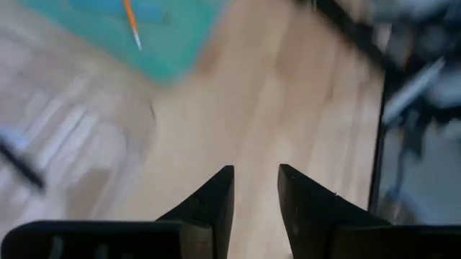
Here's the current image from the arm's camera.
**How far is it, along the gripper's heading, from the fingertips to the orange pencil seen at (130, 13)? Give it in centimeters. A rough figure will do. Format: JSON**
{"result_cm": 24}

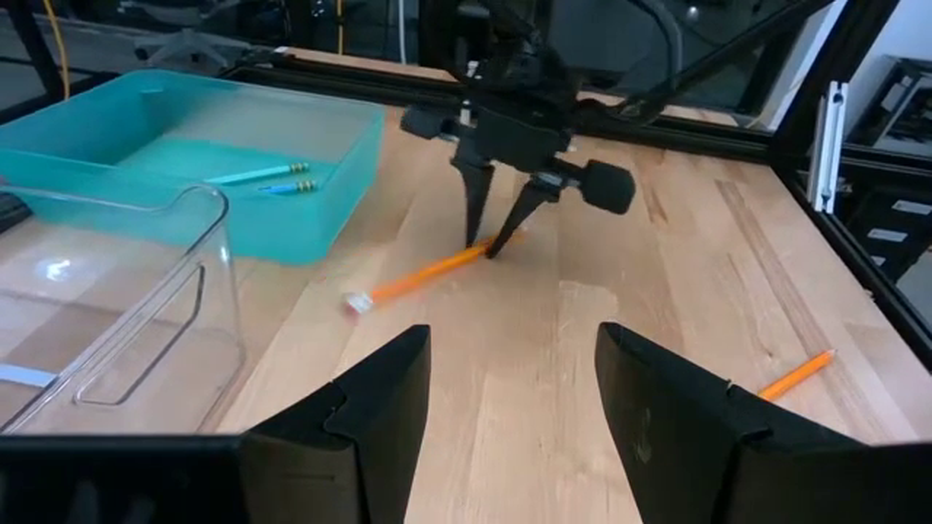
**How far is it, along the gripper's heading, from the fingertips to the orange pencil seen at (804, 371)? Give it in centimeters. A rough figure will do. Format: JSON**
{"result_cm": 19}

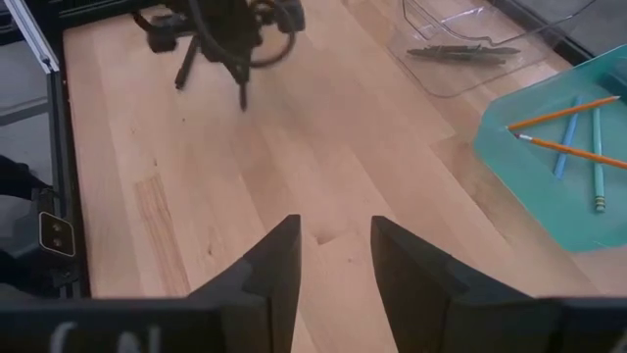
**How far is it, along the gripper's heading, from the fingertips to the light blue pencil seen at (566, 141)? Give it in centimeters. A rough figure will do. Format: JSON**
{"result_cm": 30}

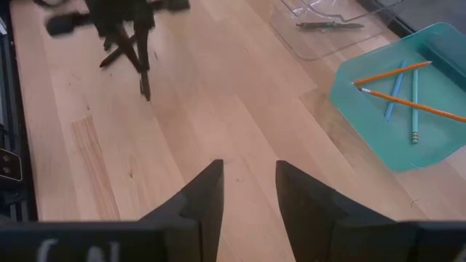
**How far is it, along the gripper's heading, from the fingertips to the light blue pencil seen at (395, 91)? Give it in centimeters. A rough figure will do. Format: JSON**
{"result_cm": 33}

